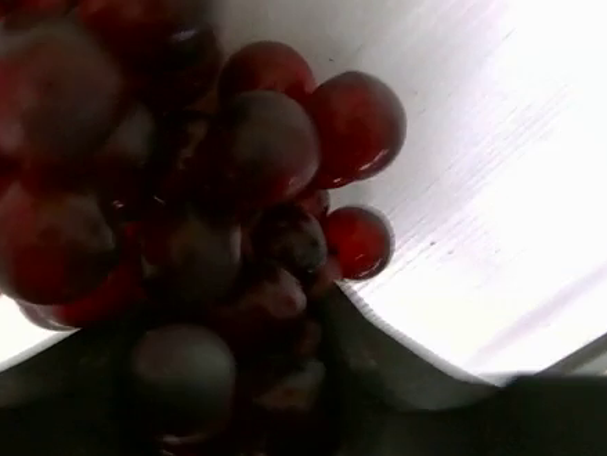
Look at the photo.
depth check: the point at (560, 96) vs the point at (224, 3), which is farther The point at (560, 96) is the farther one.
depth check: the point at (248, 107) vs the point at (313, 31), which is farther The point at (313, 31) is the farther one.
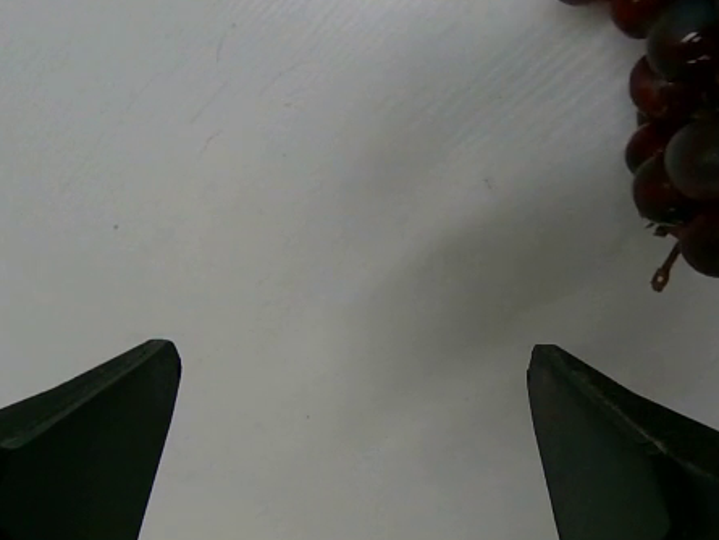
depth check: the point at (566, 113) vs the point at (134, 489), which is farther The point at (566, 113) is the farther one.
depth check: the point at (498, 141) vs the point at (294, 527), which is farther The point at (294, 527) is the farther one.
